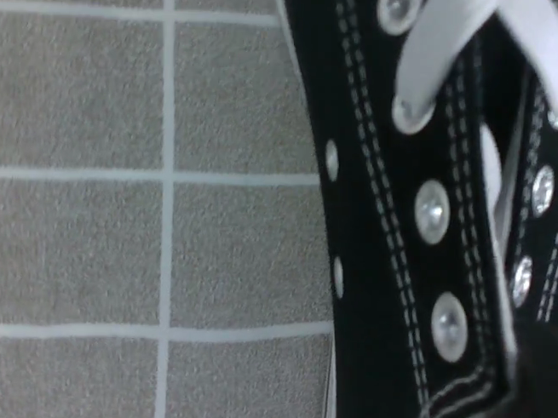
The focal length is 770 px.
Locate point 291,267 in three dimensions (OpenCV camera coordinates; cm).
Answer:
(0.3, 1.5, 20.2)

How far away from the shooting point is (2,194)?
187 mm

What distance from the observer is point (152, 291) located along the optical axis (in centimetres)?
19.6

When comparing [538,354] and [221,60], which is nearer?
[538,354]

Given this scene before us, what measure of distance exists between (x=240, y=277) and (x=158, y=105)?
49 millimetres

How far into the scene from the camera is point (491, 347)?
0.12 metres

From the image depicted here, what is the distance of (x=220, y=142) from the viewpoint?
194mm

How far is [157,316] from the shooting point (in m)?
0.20

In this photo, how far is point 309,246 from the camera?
20.2 cm

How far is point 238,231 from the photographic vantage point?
19.8 centimetres

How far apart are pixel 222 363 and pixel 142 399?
2.2 centimetres

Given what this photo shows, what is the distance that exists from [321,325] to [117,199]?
0.06 metres

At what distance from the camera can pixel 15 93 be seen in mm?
184

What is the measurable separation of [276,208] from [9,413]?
0.08 meters

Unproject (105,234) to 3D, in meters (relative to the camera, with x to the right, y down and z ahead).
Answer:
(-0.043, 0.006, 0.192)

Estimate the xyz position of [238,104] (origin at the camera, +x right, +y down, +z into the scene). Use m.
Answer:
(-0.010, -0.026, 0.193)

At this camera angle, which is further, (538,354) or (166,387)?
(166,387)

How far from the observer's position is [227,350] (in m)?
0.20

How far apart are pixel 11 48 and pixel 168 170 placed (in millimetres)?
47

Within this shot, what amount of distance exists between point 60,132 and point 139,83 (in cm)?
2.3

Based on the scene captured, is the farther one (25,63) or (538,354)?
(25,63)
